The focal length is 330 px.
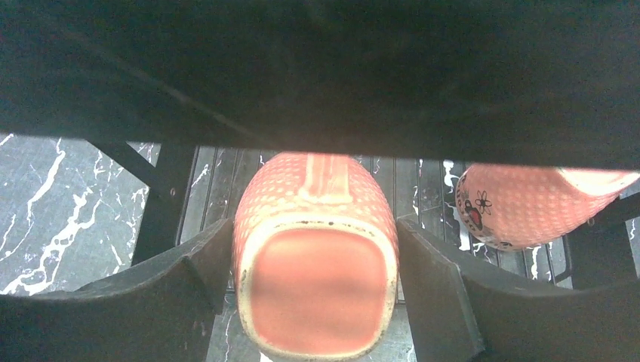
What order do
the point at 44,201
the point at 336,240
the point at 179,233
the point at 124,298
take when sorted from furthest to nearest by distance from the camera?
the point at 44,201
the point at 179,233
the point at 336,240
the point at 124,298

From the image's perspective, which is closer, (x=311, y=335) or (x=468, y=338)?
(x=468, y=338)

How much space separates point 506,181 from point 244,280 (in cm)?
14.9

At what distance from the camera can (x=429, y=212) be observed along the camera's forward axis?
262 mm

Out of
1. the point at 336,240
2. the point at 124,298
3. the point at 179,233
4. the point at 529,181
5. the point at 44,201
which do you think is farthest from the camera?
the point at 44,201

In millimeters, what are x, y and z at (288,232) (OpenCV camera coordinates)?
(-11, 17, 114)

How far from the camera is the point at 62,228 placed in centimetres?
26.6

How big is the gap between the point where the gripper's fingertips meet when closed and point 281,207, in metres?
0.034

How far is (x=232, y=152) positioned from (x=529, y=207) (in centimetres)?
22.3

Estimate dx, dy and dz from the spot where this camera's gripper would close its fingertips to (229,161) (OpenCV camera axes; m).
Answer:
(-0.071, -0.037, 0.134)

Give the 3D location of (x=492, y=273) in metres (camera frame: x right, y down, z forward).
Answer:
(0.044, 0.023, 0.083)

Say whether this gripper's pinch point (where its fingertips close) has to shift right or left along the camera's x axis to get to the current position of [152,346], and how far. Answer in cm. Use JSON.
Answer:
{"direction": "left", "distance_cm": 3.2}

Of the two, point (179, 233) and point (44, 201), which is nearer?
point (179, 233)

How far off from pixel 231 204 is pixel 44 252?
0.503 ft

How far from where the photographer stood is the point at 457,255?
98 millimetres

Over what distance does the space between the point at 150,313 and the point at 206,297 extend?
1.45 inches

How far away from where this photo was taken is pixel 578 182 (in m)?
0.150

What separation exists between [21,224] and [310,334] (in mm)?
287

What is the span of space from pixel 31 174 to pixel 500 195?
1.216 ft

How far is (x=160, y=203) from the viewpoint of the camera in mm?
209

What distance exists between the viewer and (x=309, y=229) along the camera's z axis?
11.4 cm

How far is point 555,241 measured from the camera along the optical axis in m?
0.251

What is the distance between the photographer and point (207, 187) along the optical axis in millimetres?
275

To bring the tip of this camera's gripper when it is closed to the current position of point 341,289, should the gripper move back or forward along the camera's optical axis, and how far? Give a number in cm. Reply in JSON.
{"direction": "back", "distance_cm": 3.2}

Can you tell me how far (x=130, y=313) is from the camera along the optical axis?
0.068 meters

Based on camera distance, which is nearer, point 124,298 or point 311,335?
point 124,298

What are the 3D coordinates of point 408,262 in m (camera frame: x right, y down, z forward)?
(0.035, 0.031, 0.131)
